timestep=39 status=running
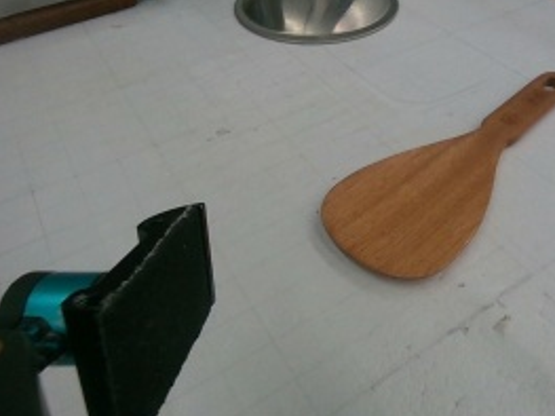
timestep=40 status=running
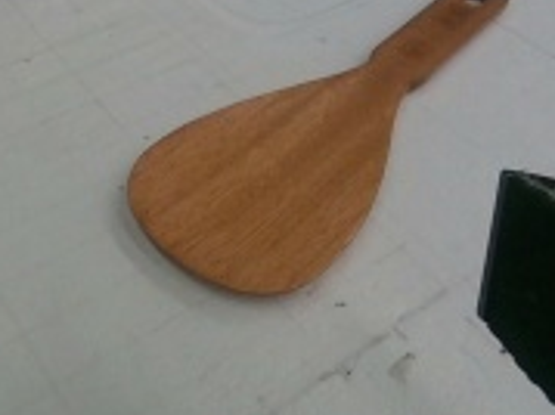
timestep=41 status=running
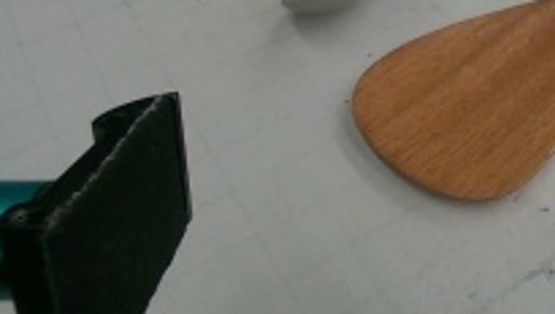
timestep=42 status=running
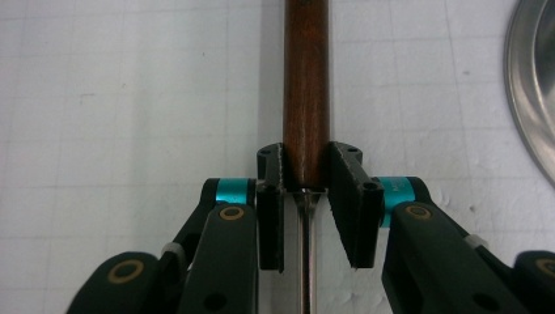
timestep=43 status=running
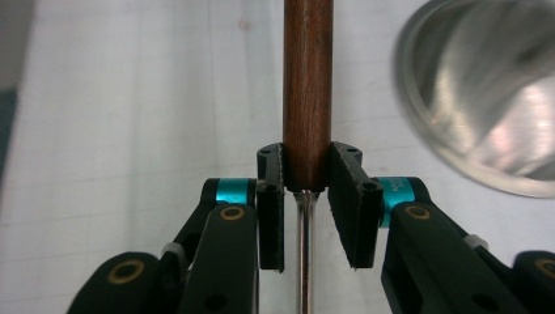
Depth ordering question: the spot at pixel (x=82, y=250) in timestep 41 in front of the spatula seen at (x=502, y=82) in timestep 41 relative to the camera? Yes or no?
yes
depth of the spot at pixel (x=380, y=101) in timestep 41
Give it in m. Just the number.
0.217
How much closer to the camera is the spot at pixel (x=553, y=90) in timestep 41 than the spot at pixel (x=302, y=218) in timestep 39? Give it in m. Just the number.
0.032
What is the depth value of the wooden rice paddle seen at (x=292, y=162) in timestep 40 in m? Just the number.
0.243
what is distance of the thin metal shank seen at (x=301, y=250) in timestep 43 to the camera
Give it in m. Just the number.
0.091
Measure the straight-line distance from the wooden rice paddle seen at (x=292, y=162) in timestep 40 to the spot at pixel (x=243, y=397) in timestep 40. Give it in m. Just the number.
0.087
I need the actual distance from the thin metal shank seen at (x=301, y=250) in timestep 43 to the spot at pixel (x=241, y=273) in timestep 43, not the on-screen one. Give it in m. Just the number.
0.047
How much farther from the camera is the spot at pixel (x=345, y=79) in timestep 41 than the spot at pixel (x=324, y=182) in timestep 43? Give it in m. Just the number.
0.148
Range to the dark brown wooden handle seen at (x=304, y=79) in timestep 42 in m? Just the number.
0.094
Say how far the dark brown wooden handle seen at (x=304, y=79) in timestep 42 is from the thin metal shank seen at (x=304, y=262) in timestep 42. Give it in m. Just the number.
0.060
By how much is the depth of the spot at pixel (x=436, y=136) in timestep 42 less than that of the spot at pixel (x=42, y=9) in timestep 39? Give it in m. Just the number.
0.304
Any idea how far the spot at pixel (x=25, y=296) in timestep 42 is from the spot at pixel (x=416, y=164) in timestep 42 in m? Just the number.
0.161
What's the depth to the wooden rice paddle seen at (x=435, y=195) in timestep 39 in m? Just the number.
0.236
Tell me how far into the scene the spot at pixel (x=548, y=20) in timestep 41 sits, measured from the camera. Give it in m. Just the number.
0.233
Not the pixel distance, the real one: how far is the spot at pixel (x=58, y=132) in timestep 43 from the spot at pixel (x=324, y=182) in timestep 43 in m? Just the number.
0.167
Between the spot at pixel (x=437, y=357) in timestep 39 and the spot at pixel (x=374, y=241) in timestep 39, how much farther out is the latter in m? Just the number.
0.035
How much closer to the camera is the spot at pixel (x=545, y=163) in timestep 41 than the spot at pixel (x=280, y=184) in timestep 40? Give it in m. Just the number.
0.032
